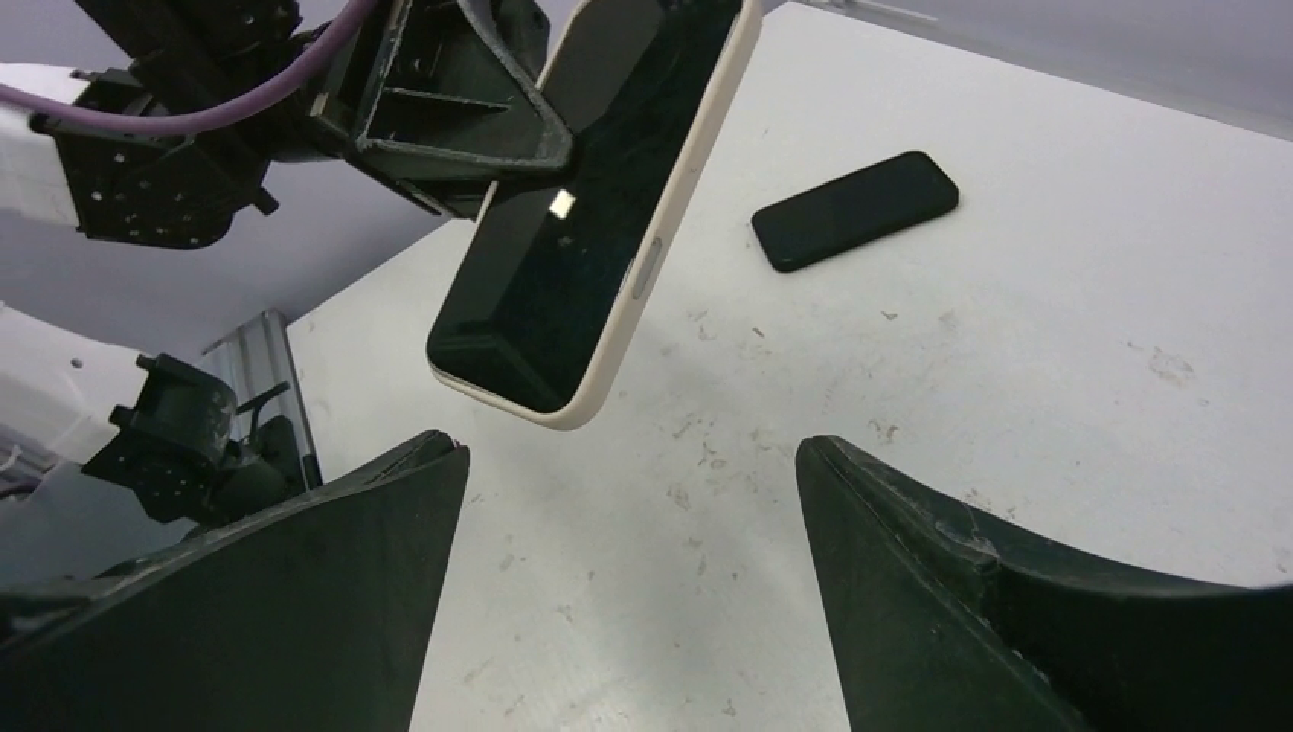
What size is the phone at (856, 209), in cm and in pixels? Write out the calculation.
Real size ≈ 15.2 cm
Endpoints: (761, 245), (947, 175)
Apparent size = √((947 - 761)² + (245 - 175)²) = 199 px
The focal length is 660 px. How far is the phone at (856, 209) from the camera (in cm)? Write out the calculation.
Distance from the camera = focal length · real size / apparent size = 660 · 15.2 / 199 = 50.4 cm
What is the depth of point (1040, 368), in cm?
39.9
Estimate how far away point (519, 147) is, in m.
0.218
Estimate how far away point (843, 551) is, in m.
0.119
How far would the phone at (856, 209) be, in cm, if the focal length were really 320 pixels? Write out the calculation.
Distance from the camera = focal length · real size / apparent size = 320 · 15.2 / 199 = 24.4 cm
